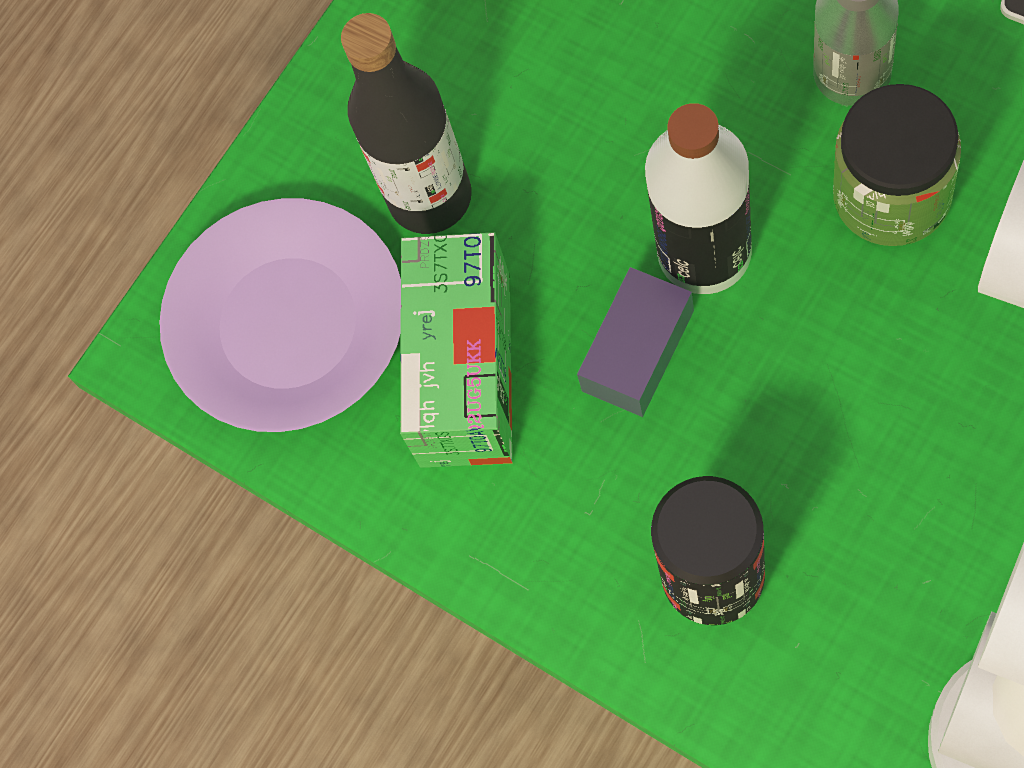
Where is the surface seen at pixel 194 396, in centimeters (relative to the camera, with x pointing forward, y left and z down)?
(138.0, 21.3, 0.8)

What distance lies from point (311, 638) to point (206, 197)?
0.72m

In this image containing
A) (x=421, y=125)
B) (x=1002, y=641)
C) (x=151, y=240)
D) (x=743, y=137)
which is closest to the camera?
(x=1002, y=641)

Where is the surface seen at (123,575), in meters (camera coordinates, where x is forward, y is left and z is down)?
(2.105, 0.398, 0.196)

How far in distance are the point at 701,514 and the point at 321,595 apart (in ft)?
3.04

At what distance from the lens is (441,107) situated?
130.2 cm

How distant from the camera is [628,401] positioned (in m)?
1.34

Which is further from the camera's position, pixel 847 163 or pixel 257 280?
pixel 257 280

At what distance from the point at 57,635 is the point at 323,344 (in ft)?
2.69

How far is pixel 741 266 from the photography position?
53.79 inches

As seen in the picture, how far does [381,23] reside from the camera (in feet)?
3.99

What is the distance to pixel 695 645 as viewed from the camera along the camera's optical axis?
1.31 metres

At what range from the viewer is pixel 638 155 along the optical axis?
4.663 ft

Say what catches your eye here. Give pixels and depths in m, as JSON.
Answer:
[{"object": "box", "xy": [455, 350], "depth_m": 1.308}, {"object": "can", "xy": [709, 549], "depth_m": 1.201}]

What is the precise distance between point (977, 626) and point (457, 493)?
13.57 inches

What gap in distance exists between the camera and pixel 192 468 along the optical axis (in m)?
2.13

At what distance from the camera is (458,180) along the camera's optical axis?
138.2cm

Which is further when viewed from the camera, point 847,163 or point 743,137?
point 743,137
